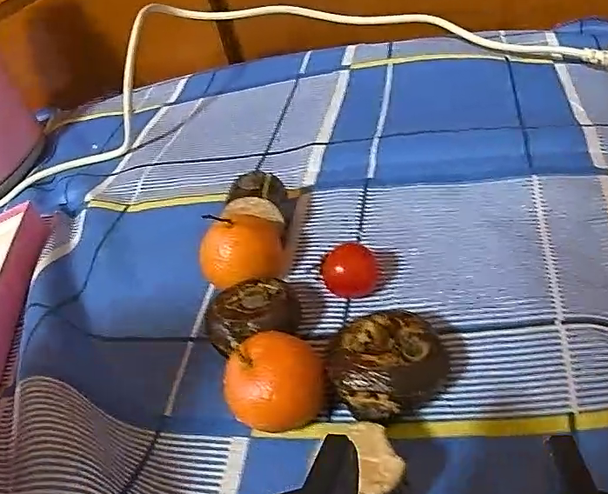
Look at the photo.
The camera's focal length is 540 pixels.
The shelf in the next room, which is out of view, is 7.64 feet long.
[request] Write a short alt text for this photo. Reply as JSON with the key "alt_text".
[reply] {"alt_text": "Assorted round produce lying on checked blue and white fabric, with a pale cable running behind"}
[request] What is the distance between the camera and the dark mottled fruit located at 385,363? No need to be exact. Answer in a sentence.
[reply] Its depth is about 0.19 metres.
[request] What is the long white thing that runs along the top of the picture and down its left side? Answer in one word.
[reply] Cable
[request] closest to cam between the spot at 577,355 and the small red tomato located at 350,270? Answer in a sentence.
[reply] The spot at 577,355 is closer.
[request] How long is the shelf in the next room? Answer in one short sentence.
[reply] The shelf in the next room is 7.64 feet long.
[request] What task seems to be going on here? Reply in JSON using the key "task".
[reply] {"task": "using a gripper to reach for or pick up items laid out on a cloth"}
